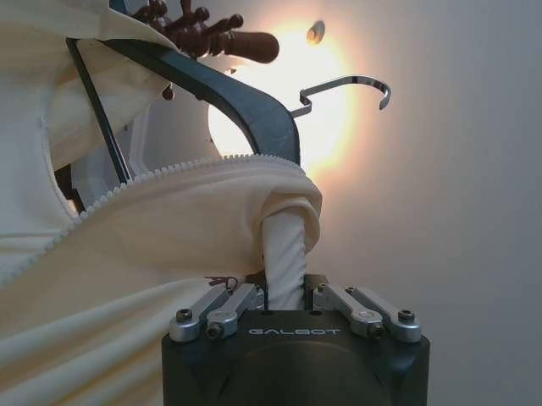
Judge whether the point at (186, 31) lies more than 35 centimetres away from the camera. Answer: Yes
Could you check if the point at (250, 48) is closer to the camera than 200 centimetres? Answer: Yes
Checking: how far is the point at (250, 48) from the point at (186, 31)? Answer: 19.9 centimetres
